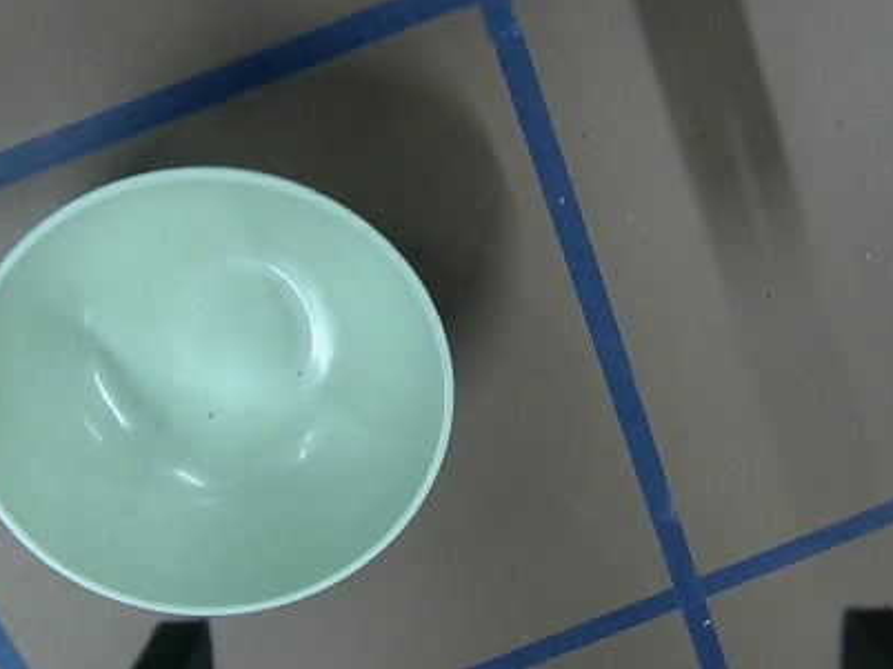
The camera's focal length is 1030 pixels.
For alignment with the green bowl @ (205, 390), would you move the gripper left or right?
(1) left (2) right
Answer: 1
